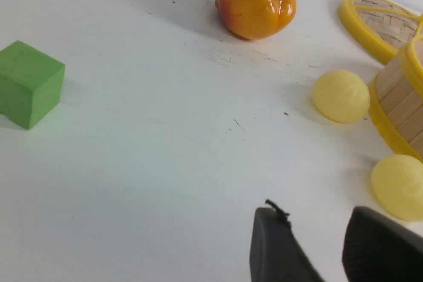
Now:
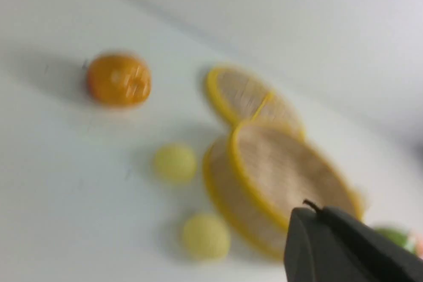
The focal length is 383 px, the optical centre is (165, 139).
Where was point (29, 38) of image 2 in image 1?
out of view
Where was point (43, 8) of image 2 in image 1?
out of view
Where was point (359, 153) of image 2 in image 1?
out of view
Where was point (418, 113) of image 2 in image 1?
out of view
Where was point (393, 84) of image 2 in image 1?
out of view
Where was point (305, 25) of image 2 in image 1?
out of view
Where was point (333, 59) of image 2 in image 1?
out of view
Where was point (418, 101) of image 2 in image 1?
out of view
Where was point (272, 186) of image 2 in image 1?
out of view
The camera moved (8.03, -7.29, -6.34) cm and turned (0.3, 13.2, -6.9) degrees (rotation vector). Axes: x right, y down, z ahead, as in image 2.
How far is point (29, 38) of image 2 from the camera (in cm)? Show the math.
In image 1: out of view, so can't triangulate
Depth by eye ~ 52.0 cm
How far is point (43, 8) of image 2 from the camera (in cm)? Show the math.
In image 1: out of view, so can't triangulate
Depth by eye ~ 58.0 cm
